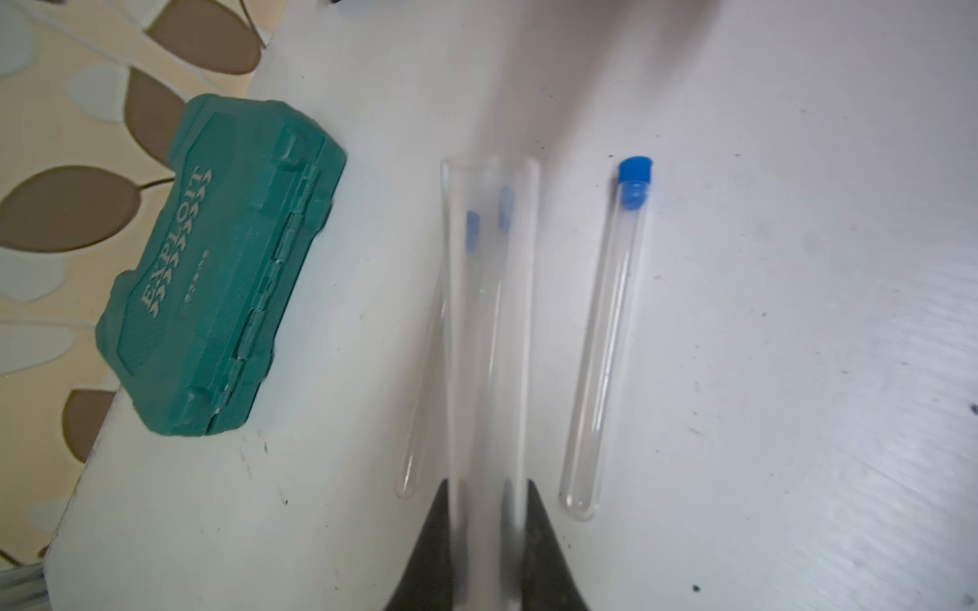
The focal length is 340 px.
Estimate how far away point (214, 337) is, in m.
0.235
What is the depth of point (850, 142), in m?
0.140
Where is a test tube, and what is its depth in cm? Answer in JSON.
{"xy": [619, 249], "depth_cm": 17.2}
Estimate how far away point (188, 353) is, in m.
0.230
